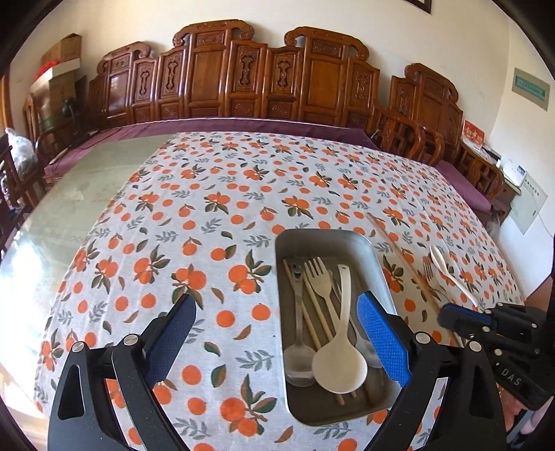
Operator: Order the pale fork at pixel (x=317, y=274) and the large white spoon at pixel (x=338, y=361) by distance to the camera: which is closest?
[a] the large white spoon
[b] the pale fork
Robot: a
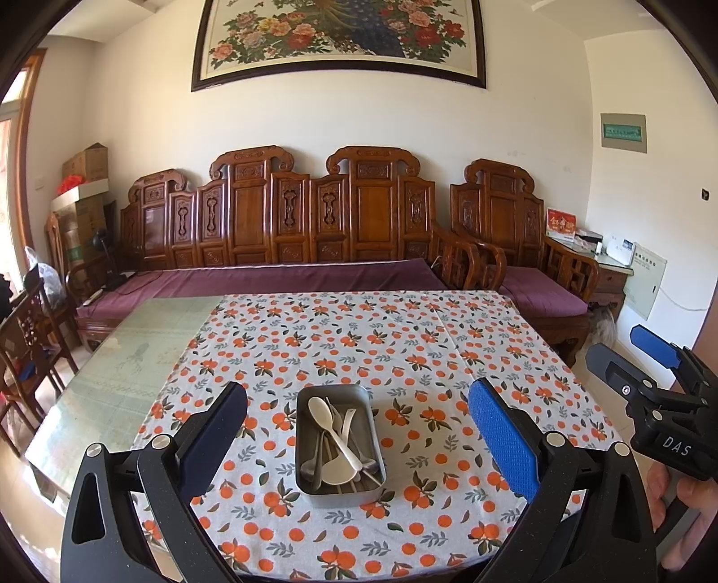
Operator: Order the armchair at pixel (x=530, y=269) and the spot at (x=365, y=80) by distance to the camera: which is closest?
[a] the spot at (x=365, y=80)
[b] the armchair at pixel (x=530, y=269)
Robot: a
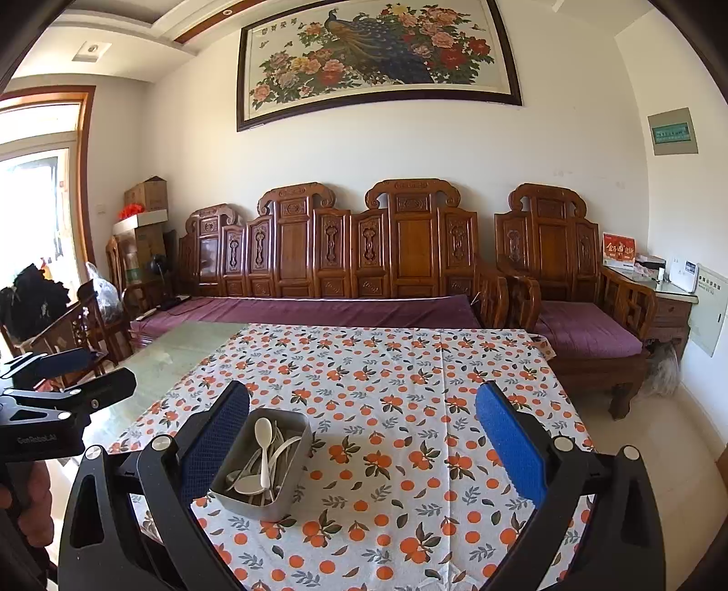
Operator: Order the spot at (x=417, y=120) and the spot at (x=578, y=423) by distance to the camera: which is closest?
[a] the spot at (x=578, y=423)
[b] the spot at (x=417, y=120)
Robot: a
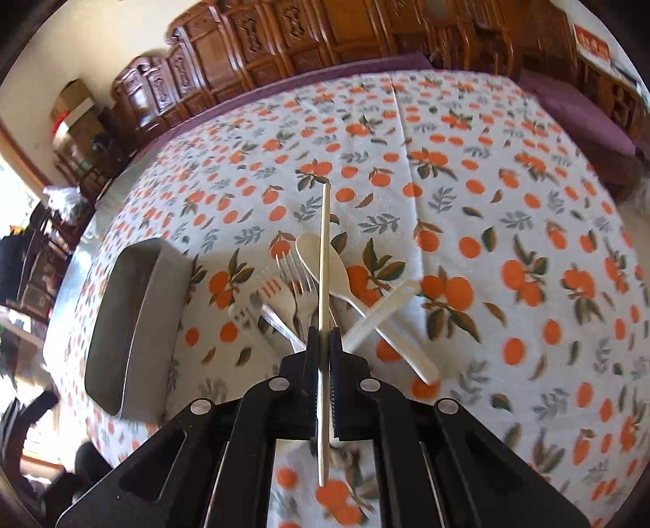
Operator: Order the tray at pixel (x=130, y=325) and the spot at (x=287, y=273) by distance to the camera: which is closest?
[a] the spot at (x=287, y=273)
[b] the tray at pixel (x=130, y=325)
Robot: a
